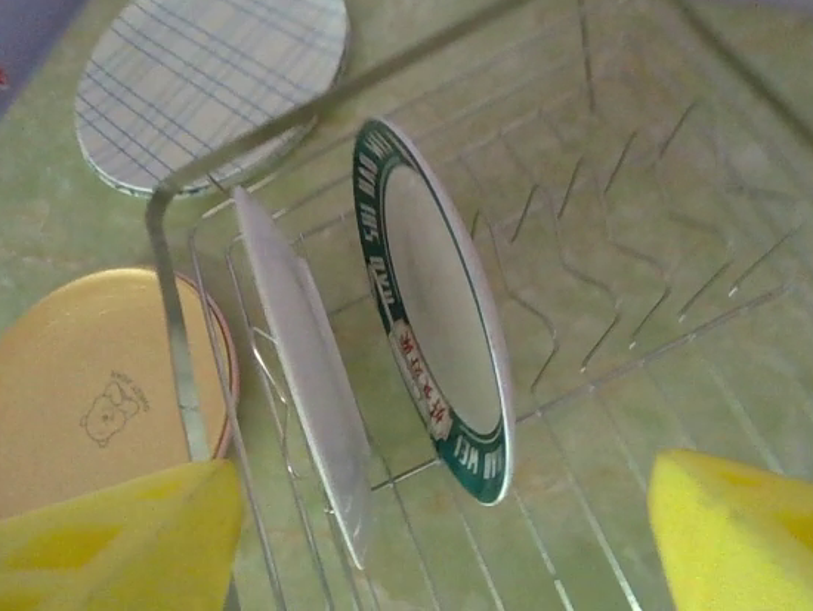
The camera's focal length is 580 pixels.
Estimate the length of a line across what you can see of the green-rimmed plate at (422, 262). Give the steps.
Real size ≈ 16.5 cm
Edges: (374, 120), (500, 499)
Size in the image = √((500 - 374)² + (499 - 120)²) = 399 px
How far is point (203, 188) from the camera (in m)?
0.438
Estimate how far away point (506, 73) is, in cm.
42.7
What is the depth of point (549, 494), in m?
0.316
